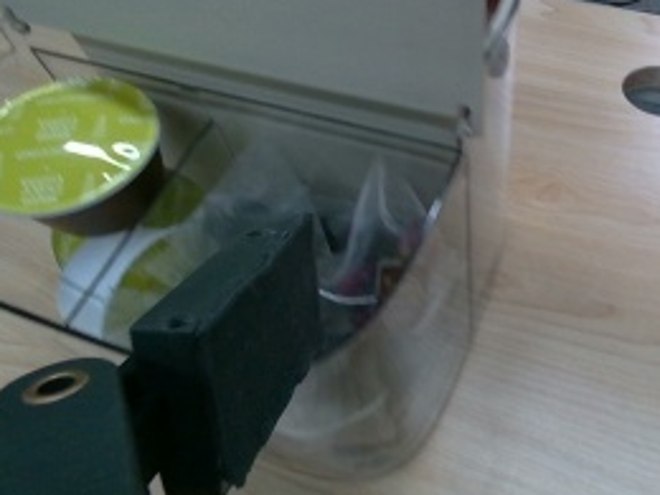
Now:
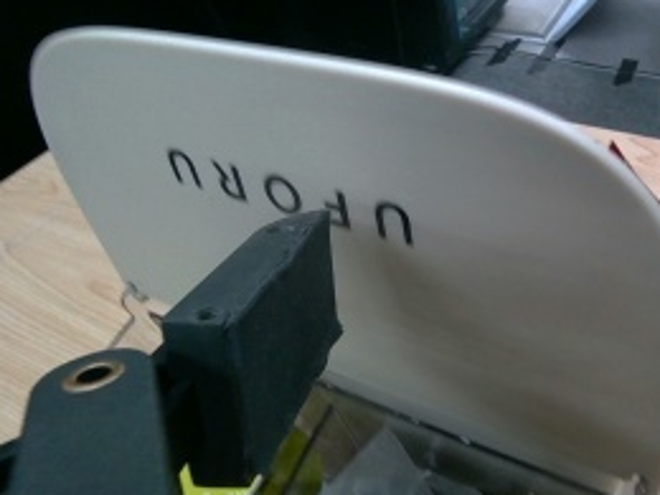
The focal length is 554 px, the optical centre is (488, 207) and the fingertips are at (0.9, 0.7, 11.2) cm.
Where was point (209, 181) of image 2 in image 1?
out of view
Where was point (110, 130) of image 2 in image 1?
out of view
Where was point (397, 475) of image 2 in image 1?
[273, 190]
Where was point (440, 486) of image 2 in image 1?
[318, 200]
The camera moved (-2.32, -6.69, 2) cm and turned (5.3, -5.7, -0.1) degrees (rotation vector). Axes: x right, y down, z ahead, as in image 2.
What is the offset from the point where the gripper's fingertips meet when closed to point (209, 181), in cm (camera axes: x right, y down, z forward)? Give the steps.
Same point in image 1: out of view, so can't triangulate
Estimated depth ≈ 11.1 cm
Right of the camera = (x - centre x) · depth / focal length = (209 - 488) · 11.1 / 554 = -5.6 cm
Down from the camera = (y - centre y) · depth / focal length = (181 - 207) · 11.1 / 554 = -0.5 cm
Offset = (right, down, depth) - fingertips = (-5.6, -0.5, 11.1) - (0.9, 0.7, 11.2) = (-6.5, -1.2, -0.1) cm
Would the fingertips close on that exact spot? no
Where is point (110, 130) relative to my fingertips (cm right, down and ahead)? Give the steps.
Same point in image 1: out of view, so can't triangulate
Estimated depth ≈ 12.6 cm
Right of the camera = (x - centre x) · depth / focal length = (110 - 488) · 12.6 / 554 = -8.6 cm
Down from the camera = (y - centre y) · depth / focal length = (130 - 207) · 12.6 / 554 = -1.8 cm
Offset = (right, down, depth) - fingertips = (-8.6, -1.8, 12.6) - (0.9, 0.7, 11.2) = (-9.5, -2.5, 1.4) cm
Would the fingertips close on that exact spot? no
